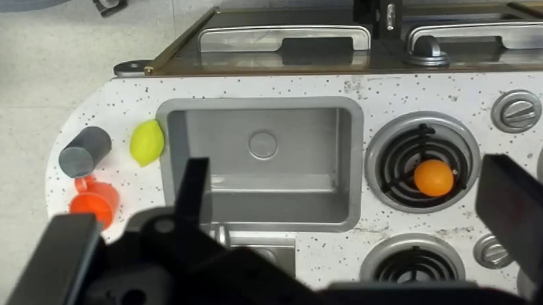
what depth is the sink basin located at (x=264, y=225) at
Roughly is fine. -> 65 cm
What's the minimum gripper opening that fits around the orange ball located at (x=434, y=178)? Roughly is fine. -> 5 cm
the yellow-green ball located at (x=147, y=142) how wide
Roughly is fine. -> 4 cm
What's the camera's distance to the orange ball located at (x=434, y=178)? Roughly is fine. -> 58 cm
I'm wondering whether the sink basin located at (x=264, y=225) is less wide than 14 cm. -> no
